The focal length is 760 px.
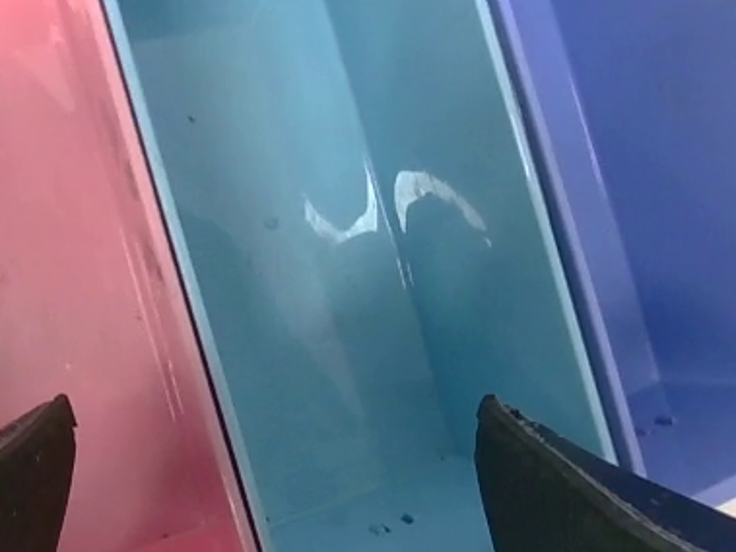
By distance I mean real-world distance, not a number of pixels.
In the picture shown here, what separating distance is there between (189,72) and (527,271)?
0.107 meters

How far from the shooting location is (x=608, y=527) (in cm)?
9.1

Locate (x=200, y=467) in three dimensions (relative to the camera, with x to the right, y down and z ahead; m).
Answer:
(-0.045, 0.051, 0.197)

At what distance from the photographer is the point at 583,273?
16.2 cm

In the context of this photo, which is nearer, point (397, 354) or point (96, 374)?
point (96, 374)

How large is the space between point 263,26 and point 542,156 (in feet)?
0.321

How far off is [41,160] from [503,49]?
4.66 inches

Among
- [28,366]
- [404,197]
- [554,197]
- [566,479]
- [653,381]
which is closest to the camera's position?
[566,479]

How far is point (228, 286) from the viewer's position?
20.7cm

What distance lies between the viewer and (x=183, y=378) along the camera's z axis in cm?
19.5

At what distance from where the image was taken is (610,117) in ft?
0.793

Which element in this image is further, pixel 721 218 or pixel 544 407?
pixel 721 218

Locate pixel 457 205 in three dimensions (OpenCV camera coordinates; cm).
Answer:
(2.1, -1.7, 18.8)

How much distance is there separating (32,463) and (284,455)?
0.098 meters

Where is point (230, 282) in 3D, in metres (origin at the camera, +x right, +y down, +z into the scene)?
(-0.038, 0.002, 0.207)

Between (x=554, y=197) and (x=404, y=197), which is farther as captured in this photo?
(x=404, y=197)

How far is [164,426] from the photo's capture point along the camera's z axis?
0.195 meters

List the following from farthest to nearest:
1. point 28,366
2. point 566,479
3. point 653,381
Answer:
point 653,381 > point 28,366 > point 566,479

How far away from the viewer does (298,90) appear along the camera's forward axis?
219 mm

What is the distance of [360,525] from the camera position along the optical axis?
18.9cm

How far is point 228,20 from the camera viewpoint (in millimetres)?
214

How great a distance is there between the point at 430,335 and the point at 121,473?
94 millimetres

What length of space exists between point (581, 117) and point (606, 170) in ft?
0.060
